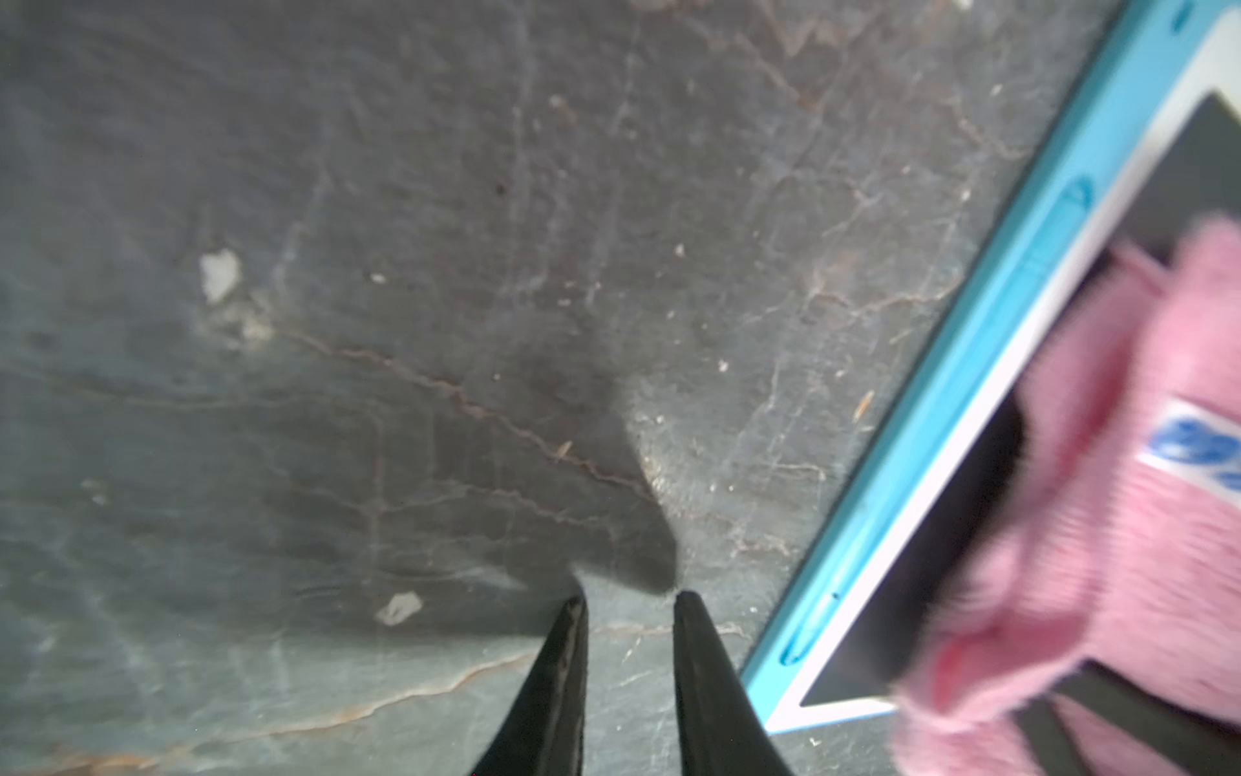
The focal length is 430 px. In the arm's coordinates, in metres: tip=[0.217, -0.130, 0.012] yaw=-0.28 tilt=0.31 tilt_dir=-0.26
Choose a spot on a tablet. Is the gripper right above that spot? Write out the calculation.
Tablet: pixel (868, 596)
Going straight down, the gripper lands at: (619, 612)
Gap right in the image ≈ 0.071 m
Gap up in the image ≈ -0.017 m, after correcting for the viewing angle (in raw pixels, the point is above the landing spot)
Image right, in the arm's axes = (cos(yaw), sin(yaw)) = (cos(-0.28), sin(-0.28)) = (0.961, -0.276)
Image up, in the arm's axes = (-sin(yaw), cos(yaw)) = (0.276, 0.961)
Move = gap right × image right + gap up × image up = 0.071 × (0.961, -0.276) + (-0.017) × (0.276, 0.961) = (0.064, -0.036) m
New position = tip + move = (0.217, -0.130) + (0.064, -0.036) = (0.281, -0.166) m
Length of the move = √(0.064² + (-0.036)²) = 0.073 m
Lined up (within 0.02 m)? 0.073 ≥ 0.02, so no
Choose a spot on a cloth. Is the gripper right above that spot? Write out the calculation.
Cloth: pixel (1101, 572)
Going straight down, the gripper lands at: (619, 612)
Gap right in the image ≈ 0.111 m
Gap up in the image ≈ 0.003 m
Image right, in the arm's axes = (cos(yaw), sin(yaw)) = (cos(-0.28), sin(-0.28)) = (0.961, -0.276)
Image up, in the arm's axes = (-sin(yaw), cos(yaw)) = (0.276, 0.961)
Move = gap right × image right + gap up × image up = 0.111 × (0.961, -0.276) + 0.003 × (0.276, 0.961) = (0.107, -0.028) m
New position = tip + move = (0.217, -0.130) + (0.107, -0.028) = (0.324, -0.158) m
Length of the move = √(0.107² + (-0.028)²) = 0.111 m
Lined up (within 0.02 m)? 0.111 ≥ 0.02, so no
